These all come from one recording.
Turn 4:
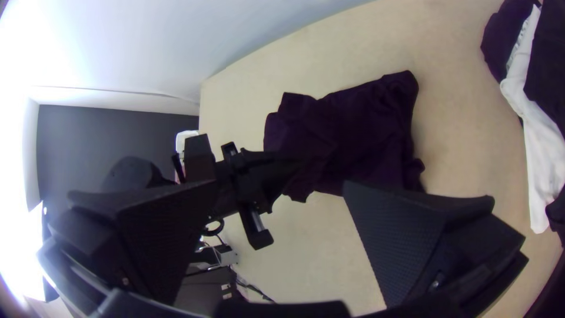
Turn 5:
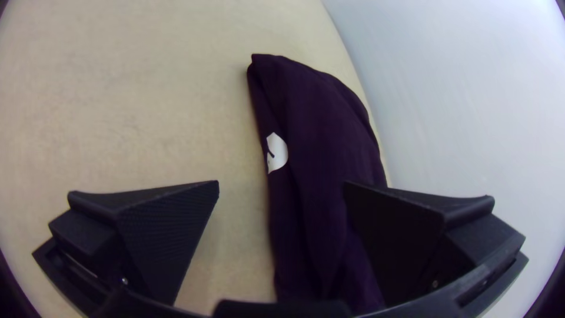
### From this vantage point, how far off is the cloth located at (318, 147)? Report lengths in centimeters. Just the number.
13.9

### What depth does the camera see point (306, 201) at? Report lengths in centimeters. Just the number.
13.1

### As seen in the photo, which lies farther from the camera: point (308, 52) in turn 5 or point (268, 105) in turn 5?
point (308, 52) in turn 5

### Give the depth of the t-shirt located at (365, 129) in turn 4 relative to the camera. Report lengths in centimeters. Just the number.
27.4

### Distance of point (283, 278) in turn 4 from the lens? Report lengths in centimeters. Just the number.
44.4

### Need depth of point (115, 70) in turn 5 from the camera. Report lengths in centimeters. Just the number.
11.0

